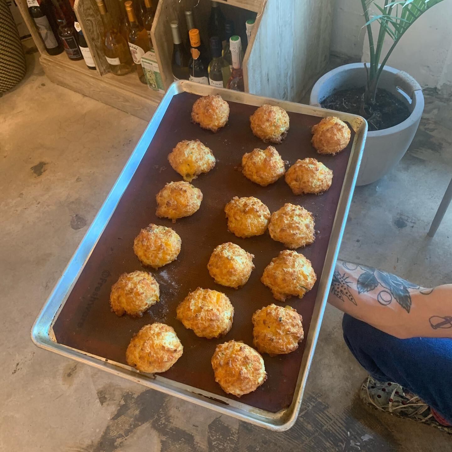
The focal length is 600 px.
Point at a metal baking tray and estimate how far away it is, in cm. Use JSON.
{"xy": [199, 235], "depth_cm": 135.2}
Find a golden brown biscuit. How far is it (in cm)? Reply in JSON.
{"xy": [238, 368], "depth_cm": 115.7}
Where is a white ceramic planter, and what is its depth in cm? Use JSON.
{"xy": [379, 139], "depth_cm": 163.9}
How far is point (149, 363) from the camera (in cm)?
117.7
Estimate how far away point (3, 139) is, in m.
2.222
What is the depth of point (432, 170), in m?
1.912
